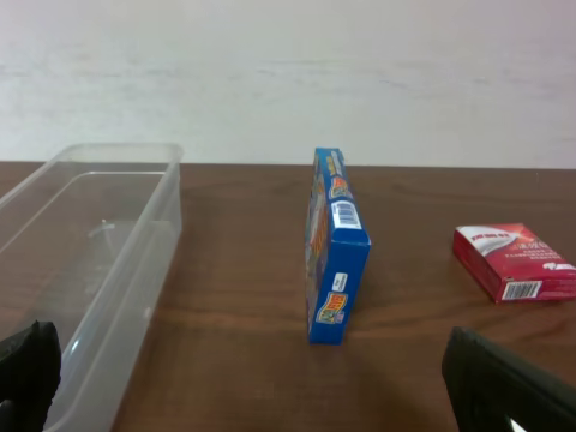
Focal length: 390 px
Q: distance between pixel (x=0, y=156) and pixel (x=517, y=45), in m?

0.797m

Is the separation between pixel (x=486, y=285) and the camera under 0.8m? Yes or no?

yes

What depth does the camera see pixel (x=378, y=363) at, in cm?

30.3cm

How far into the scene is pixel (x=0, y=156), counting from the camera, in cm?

60.8cm

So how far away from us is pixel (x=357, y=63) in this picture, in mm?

543mm

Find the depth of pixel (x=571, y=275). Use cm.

35.2cm

